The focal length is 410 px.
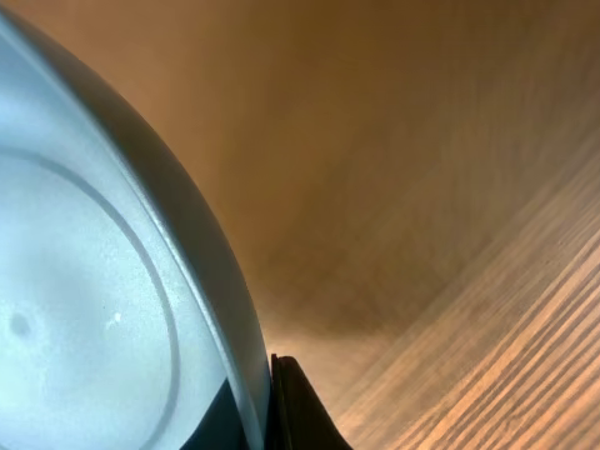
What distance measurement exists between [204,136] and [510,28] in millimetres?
168

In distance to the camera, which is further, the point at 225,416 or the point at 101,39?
the point at 101,39

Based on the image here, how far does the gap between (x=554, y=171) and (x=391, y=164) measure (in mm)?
71

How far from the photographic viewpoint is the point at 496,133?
0.196m

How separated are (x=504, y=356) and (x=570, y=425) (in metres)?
0.037

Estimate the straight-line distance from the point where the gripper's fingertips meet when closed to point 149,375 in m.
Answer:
0.053

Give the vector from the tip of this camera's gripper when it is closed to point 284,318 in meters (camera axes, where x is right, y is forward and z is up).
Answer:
(-0.003, 0.128, -0.017)

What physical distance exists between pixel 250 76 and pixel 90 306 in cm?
16.0

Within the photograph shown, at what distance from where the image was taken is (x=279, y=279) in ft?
0.737

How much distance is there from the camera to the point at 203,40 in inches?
9.58

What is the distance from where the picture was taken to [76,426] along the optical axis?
136 mm

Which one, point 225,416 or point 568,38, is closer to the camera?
point 225,416

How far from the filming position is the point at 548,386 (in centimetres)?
18.7

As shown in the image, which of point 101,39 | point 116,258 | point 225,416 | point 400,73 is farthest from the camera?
point 101,39

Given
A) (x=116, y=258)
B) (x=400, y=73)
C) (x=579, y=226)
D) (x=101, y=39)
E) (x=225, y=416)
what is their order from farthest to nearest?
(x=101, y=39)
(x=400, y=73)
(x=579, y=226)
(x=116, y=258)
(x=225, y=416)

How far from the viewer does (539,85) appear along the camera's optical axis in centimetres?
19.2

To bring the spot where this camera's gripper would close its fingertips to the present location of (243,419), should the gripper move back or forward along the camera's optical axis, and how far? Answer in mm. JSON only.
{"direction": "back", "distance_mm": 32}

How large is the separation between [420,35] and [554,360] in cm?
16.6

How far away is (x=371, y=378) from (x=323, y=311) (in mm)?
41

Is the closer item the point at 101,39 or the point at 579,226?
the point at 579,226

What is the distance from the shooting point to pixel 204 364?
0.115 m

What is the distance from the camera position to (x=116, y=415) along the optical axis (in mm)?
131

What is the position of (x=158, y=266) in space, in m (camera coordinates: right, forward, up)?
(-0.042, 0.117, -0.012)

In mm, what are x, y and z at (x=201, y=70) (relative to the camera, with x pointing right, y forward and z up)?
(-60, 243, 94)

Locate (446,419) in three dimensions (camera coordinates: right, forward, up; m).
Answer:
(0.070, 0.198, -0.093)

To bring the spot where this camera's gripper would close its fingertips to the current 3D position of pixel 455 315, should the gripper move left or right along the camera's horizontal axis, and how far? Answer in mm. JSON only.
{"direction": "right", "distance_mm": 80}

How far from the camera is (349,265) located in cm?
21.4
